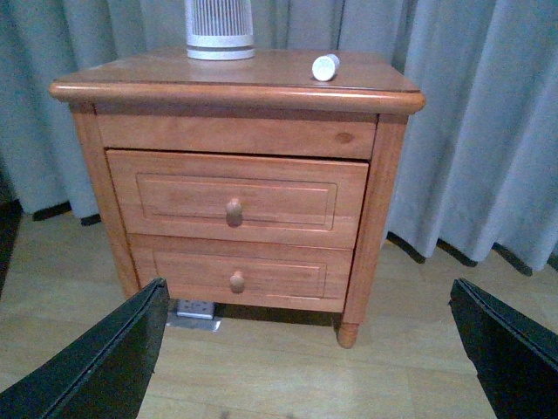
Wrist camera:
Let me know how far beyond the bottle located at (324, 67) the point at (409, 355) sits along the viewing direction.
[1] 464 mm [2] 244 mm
[2] 244 mm
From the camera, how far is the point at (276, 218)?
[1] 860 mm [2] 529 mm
[2] 529 mm
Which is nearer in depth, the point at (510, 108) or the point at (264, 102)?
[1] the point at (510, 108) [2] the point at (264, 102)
[2] the point at (264, 102)
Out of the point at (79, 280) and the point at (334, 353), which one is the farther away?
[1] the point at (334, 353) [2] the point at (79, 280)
[2] the point at (79, 280)
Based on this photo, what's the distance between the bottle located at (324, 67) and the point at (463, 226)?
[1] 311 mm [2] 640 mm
[2] 640 mm
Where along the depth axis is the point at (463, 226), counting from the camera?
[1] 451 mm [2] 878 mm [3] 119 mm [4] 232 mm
[2] 878 mm
